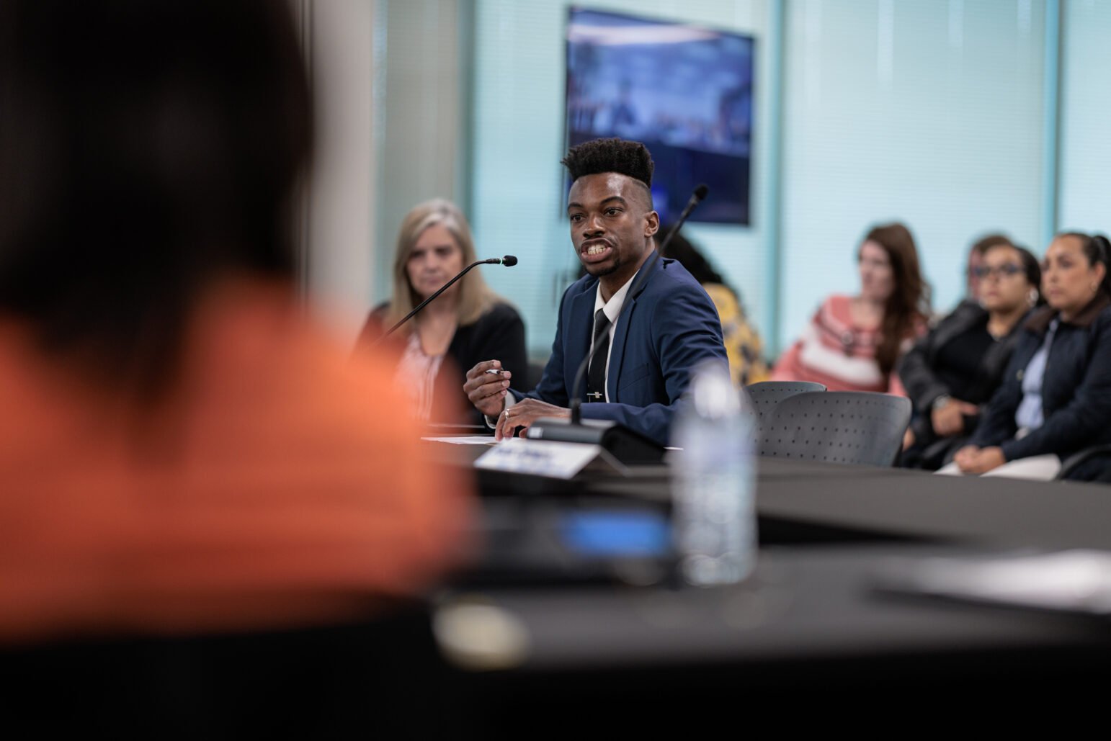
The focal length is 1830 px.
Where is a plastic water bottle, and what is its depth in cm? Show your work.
Position in the image: (713, 481)
Endpoints: (711, 364), (715, 583)
Apparent span = sqrt((715 - 711)^2 + (583 - 364)^2) = 219 px
Actual span ≈ 23.3 cm
Depth = focal length * actual span / apparent span = 1830 * 23.3 / 219 = 194.7 cm
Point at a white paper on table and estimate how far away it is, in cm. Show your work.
Position in the image: (465, 440)
Endpoints: (421, 439), (497, 441)
Apparent span = sqrt((497 - 421)^2 + (441 - 439)^2) = 76 px
Actual span ≈ 12.8 cm
Depth = focal length * actual span / apparent span = 1830 * 12.8 / 76 = 308.2 cm
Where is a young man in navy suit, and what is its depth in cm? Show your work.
Position in the image: (596, 301)
Endpoints: (594, 417), (641, 145)
Apparent span = sqrt((641 - 594)^2 + (417 - 145)^2) = 276 px
Actual span ≈ 51.8 cm
Depth = focal length * actual span / apparent span = 1830 * 51.8 / 276 = 343.5 cm
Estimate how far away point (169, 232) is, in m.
1.652
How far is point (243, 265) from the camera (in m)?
1.666
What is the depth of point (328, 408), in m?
1.808
